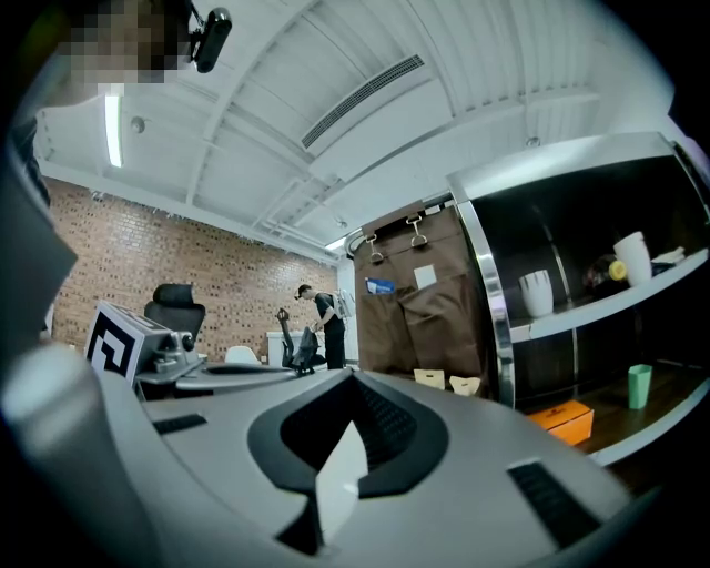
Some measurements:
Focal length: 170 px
what is distance of the surface at (x=457, y=267) to the camera
(in cm) Number only.
27.8
Which of the surface at (x=389, y=178) or the organiser at (x=428, y=311) is the shorter distance from the camera?
organiser at (x=428, y=311)
